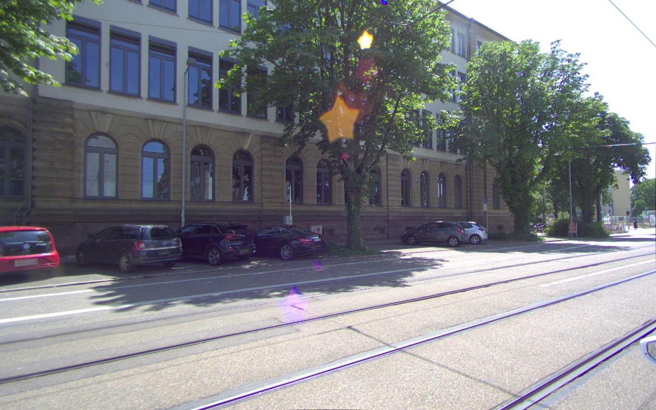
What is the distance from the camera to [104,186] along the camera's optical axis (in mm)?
16769

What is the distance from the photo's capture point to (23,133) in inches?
568

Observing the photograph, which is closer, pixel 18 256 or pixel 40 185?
pixel 18 256

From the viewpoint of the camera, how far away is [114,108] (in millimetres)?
15646

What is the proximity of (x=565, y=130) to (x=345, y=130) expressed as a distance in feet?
66.2

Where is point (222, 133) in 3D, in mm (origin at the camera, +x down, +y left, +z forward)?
(-3922, 5954, 18476)

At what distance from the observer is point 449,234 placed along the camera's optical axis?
1995 centimetres

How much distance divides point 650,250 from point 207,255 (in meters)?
18.3

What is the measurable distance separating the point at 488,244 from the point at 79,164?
2039cm

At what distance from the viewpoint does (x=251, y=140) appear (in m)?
19.4

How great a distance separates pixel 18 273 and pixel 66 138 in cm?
739

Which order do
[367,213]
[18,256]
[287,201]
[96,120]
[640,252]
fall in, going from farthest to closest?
1. [367,213]
2. [287,201]
3. [96,120]
4. [640,252]
5. [18,256]

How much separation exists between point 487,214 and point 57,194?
31.9 m

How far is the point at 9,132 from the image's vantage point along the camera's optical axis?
49.5ft

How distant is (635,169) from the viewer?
1162 inches

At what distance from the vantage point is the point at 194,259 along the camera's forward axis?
1232cm

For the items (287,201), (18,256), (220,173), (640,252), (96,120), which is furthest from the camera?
(287,201)

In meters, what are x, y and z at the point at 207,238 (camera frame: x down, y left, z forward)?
(1.11, 4.52, 12.37)

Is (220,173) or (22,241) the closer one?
(22,241)

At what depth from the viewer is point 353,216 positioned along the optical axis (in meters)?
16.2

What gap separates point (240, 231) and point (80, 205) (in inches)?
306

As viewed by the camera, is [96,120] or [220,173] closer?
[96,120]

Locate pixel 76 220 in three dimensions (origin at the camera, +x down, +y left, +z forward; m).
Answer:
(0.55, 11.03, 14.62)
